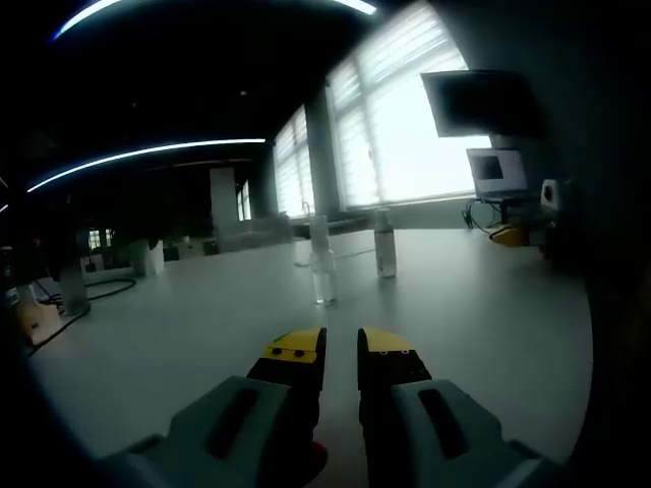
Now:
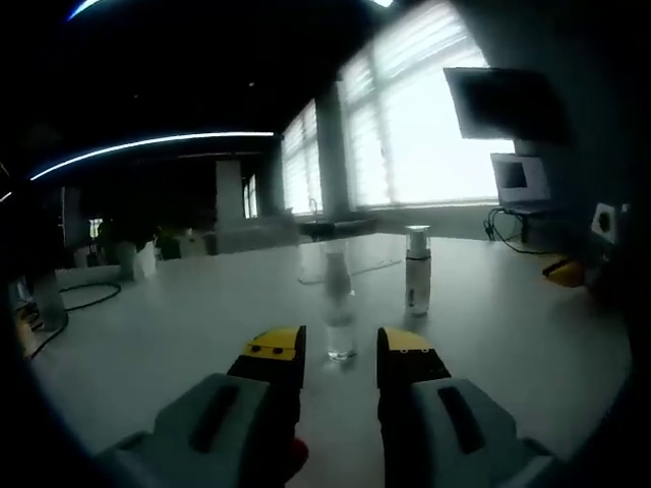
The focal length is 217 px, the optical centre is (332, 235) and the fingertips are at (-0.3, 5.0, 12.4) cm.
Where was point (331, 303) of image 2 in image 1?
[317, 257]
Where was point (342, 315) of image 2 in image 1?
[325, 266]
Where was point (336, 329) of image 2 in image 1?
[320, 278]
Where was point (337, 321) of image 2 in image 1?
[321, 272]
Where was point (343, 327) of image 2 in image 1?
[326, 275]
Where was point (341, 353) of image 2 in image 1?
[325, 299]
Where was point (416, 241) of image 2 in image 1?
[382, 218]
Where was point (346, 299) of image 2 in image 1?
[327, 254]
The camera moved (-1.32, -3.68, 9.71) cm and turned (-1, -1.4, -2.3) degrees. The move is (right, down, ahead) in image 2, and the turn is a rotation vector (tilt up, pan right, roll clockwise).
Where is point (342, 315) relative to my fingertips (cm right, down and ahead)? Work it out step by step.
Same point in image 1: (325, 266)
Lens distortion: too large to triangulate
Depth ≈ 18.4 cm
Right of the camera ≈ 0.9 cm
Down from the camera ≈ 7.2 cm
From the fingertips = (right, down, depth) - fingertips = (0.9, 7.2, 18.4) - (-0.3, 5.0, 12.4) = (1.2, 2.2, 6.0) cm
Between the fingers? no
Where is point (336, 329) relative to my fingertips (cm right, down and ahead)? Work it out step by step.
Same point in image 1: (320, 278)
Lens distortion: too large to triangulate
Depth ≈ 18.6 cm
Right of the camera ≈ 0.4 cm
Down from the camera ≈ 8.7 cm
From the fingertips = (right, down, depth) - fingertips = (0.4, 8.7, 18.6) - (-0.3, 5.0, 12.4) = (0.7, 3.7, 6.2) cm
Between the fingers? no
